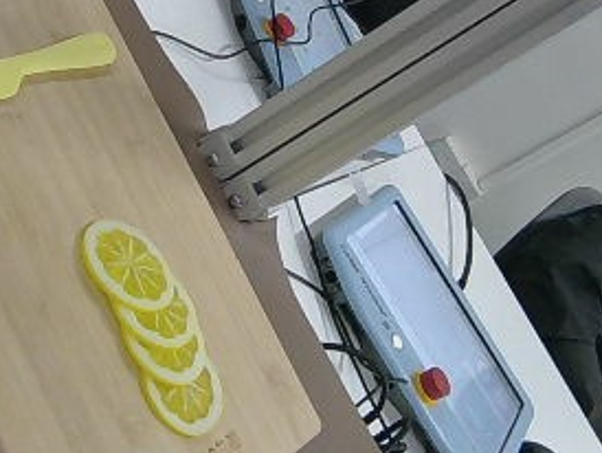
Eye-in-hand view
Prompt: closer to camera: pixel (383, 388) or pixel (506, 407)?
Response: Pixel (383, 388)

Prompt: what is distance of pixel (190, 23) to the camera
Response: 100.3 cm

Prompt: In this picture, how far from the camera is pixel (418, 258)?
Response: 111.0 cm

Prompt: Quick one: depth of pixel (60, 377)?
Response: 48.3 cm

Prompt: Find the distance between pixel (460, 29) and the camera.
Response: 60.2 cm

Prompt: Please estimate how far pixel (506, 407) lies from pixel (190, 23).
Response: 52.0 cm

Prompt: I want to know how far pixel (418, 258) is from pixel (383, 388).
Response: 20.3 cm

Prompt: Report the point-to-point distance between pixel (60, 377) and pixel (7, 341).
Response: 3.2 cm

